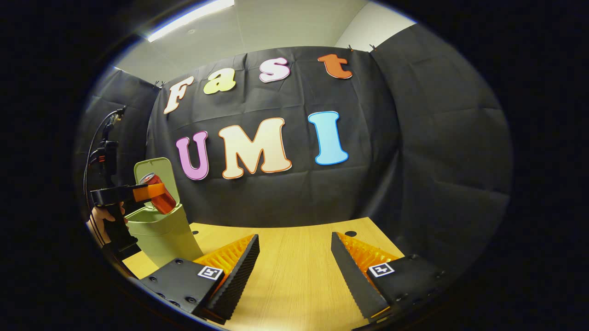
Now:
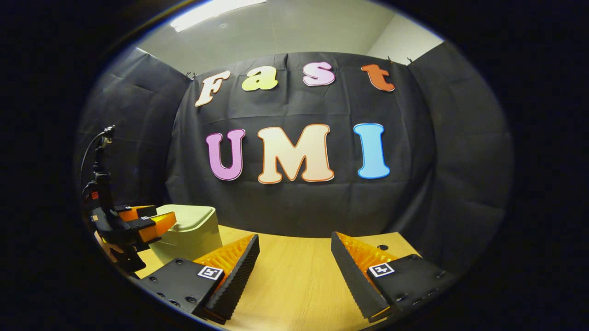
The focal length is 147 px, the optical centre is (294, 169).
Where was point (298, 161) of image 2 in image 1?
[256, 155]
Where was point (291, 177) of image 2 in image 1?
[252, 170]
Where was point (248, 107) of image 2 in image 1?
[209, 109]
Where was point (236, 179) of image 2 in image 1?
[205, 177]
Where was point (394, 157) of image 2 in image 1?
[351, 142]
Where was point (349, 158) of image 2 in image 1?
[306, 147]
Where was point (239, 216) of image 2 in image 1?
[212, 212]
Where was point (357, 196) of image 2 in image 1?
[316, 183]
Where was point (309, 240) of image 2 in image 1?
[279, 229]
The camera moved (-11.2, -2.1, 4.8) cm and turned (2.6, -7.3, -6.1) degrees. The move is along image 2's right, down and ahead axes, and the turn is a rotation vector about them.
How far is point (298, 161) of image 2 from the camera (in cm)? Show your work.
In image 1: (256, 155)
Lens distortion: small
With the camera's turn undone = (256, 155) rotated by (-2.6, 7.3, 6.1) degrees = (277, 159)
Parallax in x = 277 - 298 = -21 px
Pixels from centre = 277 - 294 = -17 px
Depth = (focal length × move right - pixels from centre × move ahead) / parallax = (147 × (-11.2) - (-17) × 4.8) / (-21) = (-1646.4 - (-81.6)) / (-21) = -1564.8 / (-21) = 74.5 cm
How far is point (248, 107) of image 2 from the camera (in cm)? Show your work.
In image 1: (209, 109)
Lens distortion: too large to triangulate
Estimated depth ≈ 75.6 cm
